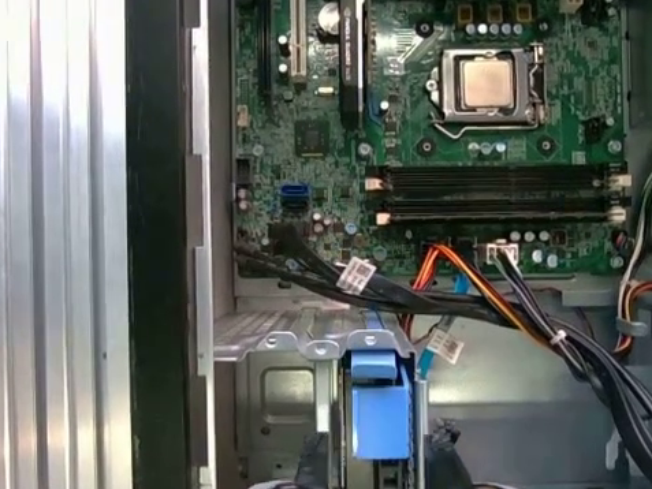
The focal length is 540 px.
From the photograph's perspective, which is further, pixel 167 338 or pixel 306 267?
pixel 306 267

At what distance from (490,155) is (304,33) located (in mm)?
136

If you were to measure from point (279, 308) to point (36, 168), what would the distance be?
18.7cm

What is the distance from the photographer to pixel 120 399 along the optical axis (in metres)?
0.36

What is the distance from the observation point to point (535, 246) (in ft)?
1.08

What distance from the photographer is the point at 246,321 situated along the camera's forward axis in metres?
0.28

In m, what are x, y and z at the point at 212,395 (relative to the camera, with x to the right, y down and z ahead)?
(-0.039, 0.053, 0.190)

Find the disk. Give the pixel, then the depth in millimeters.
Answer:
[373,410], 196 millimeters

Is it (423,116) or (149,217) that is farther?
(423,116)

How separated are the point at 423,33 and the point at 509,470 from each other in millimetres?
287

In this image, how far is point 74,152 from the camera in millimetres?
361

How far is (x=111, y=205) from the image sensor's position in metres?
0.36

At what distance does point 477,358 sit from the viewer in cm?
35.1

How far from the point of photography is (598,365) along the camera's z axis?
0.888 ft

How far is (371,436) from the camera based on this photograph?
0.643 feet

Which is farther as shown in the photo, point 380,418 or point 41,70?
point 41,70

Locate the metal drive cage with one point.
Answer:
[275, 332]

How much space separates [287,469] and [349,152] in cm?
20.7

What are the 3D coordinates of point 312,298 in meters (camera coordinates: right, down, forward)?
(-0.008, 0.034, 0.344)
